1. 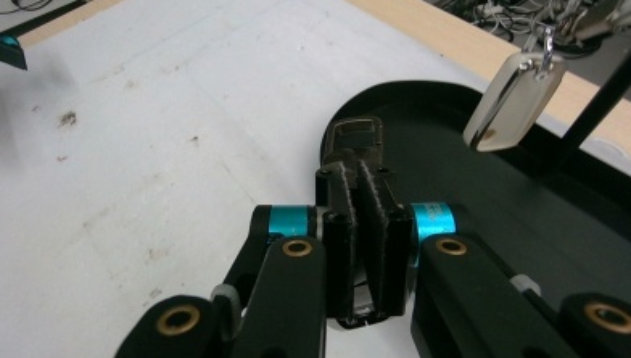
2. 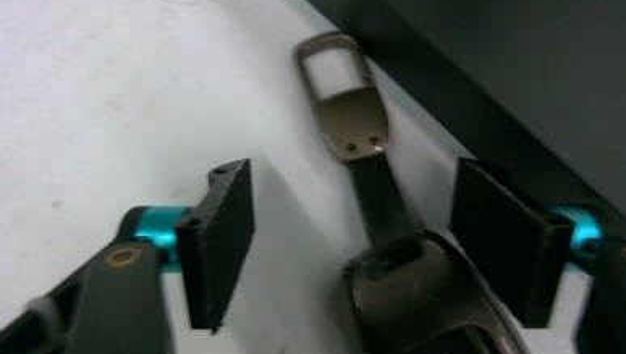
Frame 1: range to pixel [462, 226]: 8 centimeters.
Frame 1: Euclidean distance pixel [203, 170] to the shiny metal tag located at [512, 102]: 24 centimeters.
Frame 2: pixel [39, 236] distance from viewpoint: 11 centimeters.
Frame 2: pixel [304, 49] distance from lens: 11 centimeters.
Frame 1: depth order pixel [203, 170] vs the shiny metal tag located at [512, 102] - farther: Pixel [203, 170].
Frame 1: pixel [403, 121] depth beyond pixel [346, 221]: 24 centimeters.
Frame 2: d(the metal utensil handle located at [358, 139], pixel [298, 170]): 2 centimeters.
